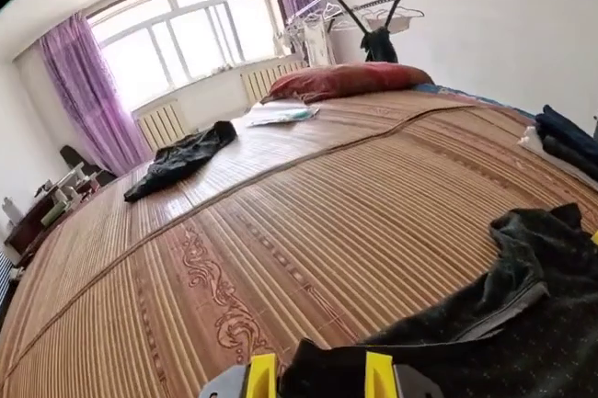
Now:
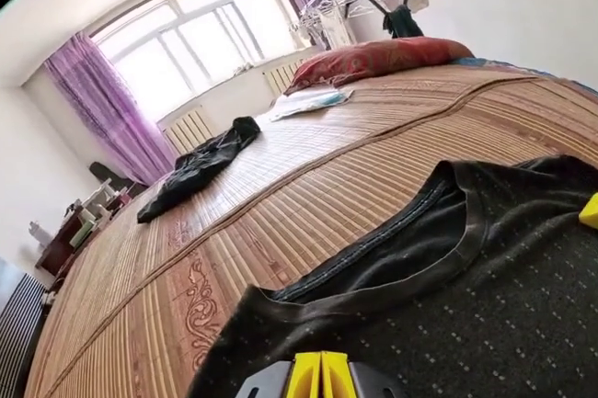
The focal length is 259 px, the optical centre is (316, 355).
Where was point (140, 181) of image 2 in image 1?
[107, 169]
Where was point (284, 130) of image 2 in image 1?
[257, 138]
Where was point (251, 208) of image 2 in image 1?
[233, 194]
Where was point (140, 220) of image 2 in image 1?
[126, 199]
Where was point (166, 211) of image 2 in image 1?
[153, 194]
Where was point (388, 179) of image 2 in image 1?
[330, 181]
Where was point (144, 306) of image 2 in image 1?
[146, 256]
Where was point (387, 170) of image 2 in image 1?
[330, 175]
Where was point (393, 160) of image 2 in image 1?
[336, 168]
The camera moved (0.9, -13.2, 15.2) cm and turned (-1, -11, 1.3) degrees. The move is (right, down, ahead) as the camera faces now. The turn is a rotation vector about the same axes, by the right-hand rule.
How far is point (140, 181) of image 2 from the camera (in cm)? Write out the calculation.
Match in image 1: (107, 169)
Lens distortion: too large to triangulate
Estimated depth ≈ 287.5 cm
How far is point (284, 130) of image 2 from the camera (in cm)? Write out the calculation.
Match in image 1: (257, 138)
Lens distortion: too large to triangulate
Estimated depth ≈ 63.7 cm
